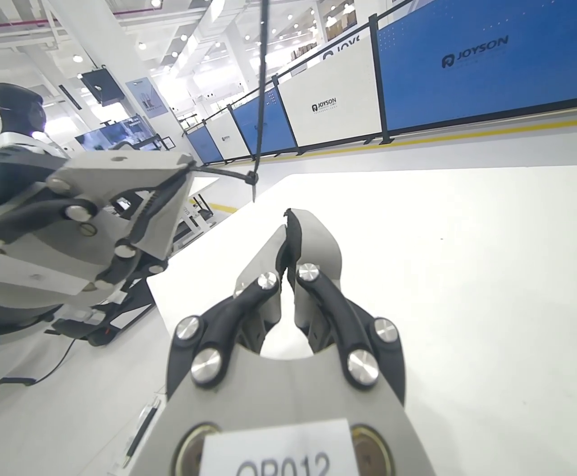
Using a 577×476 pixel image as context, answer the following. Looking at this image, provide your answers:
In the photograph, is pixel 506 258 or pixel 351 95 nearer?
pixel 506 258

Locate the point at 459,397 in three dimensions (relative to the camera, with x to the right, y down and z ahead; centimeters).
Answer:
(13.9, 14.2, 16.8)

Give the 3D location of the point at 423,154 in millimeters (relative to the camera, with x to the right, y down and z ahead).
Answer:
(1143, -634, 1775)

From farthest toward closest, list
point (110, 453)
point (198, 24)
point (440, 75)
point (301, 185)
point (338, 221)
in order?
point (198, 24), point (440, 75), point (110, 453), point (301, 185), point (338, 221)

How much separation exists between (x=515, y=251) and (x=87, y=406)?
197.2 centimetres

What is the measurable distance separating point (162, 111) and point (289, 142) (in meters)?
3.601

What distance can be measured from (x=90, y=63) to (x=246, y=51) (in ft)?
10.671

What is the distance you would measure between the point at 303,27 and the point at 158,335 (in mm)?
6400

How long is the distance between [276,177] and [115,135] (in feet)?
12.632

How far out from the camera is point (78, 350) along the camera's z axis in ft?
5.093

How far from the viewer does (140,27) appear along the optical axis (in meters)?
4.165

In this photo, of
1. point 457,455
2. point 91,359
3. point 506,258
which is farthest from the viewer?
point 91,359

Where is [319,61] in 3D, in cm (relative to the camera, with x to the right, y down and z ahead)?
(30.9, -185.4, 227.5)

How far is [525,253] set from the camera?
0.796 ft

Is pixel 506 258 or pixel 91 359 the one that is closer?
pixel 506 258

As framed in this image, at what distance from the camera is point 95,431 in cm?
100.3

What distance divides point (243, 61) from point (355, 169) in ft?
15.761

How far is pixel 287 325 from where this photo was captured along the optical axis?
27.7 centimetres

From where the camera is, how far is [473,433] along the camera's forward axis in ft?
0.492

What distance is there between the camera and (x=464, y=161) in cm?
149.8

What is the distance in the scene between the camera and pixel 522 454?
13.4 centimetres

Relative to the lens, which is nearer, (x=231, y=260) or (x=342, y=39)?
(x=231, y=260)

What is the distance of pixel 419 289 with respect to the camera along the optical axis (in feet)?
0.832
